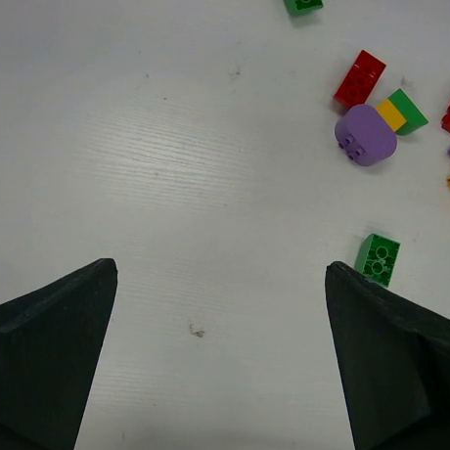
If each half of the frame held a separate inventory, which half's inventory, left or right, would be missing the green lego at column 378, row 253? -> left
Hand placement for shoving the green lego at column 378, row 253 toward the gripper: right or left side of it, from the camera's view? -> right
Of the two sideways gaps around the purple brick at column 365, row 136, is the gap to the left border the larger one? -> yes
